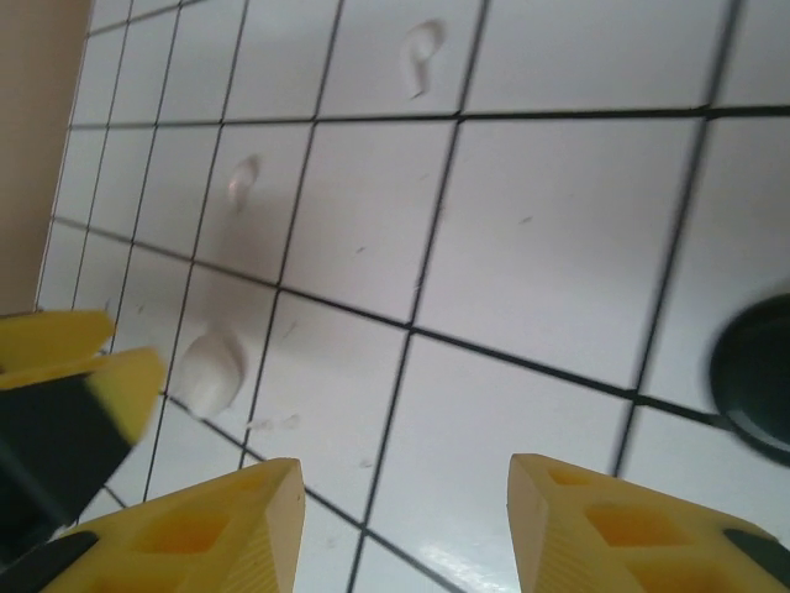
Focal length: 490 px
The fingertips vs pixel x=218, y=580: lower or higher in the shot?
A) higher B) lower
A
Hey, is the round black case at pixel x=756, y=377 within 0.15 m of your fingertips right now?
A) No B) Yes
B
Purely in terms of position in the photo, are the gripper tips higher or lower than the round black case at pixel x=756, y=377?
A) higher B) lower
B
